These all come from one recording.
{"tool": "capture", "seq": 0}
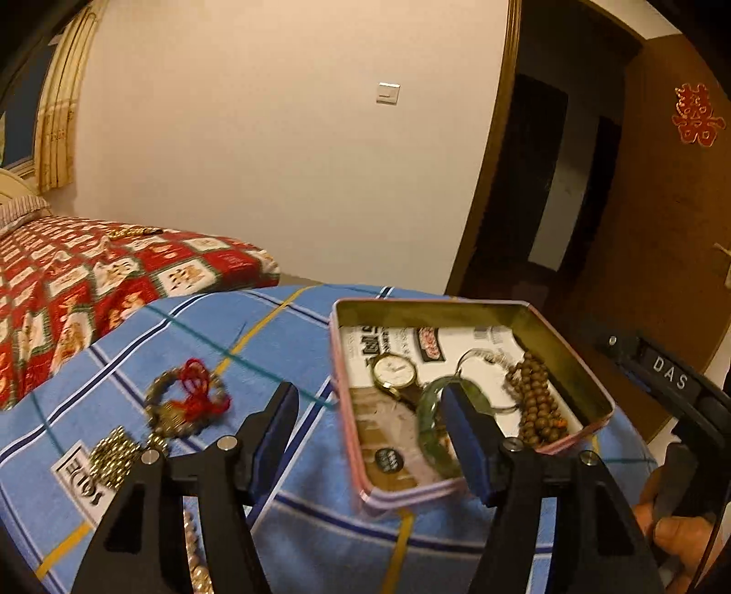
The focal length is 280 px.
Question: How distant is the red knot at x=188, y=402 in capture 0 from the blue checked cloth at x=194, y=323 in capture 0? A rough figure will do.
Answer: around 9 cm

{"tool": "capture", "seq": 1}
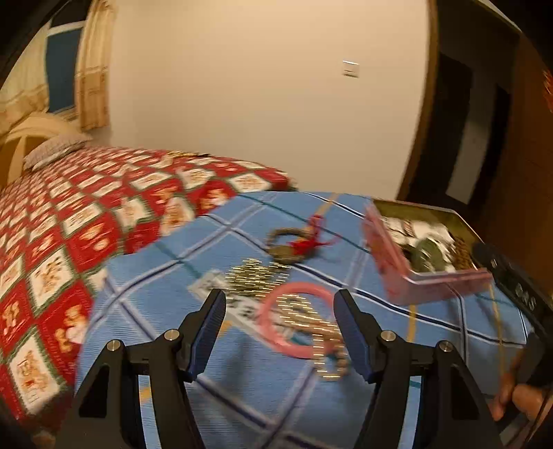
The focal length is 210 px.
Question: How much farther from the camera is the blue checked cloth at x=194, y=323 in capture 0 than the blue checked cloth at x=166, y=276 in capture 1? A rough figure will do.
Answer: 4 cm

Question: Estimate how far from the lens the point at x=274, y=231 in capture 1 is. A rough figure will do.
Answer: around 26 cm

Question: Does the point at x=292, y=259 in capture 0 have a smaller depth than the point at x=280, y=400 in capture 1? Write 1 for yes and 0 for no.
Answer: 0

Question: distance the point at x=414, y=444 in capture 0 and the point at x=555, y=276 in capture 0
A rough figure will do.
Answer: around 324 cm

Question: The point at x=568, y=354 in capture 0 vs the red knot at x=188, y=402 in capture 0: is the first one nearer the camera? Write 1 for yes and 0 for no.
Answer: 0

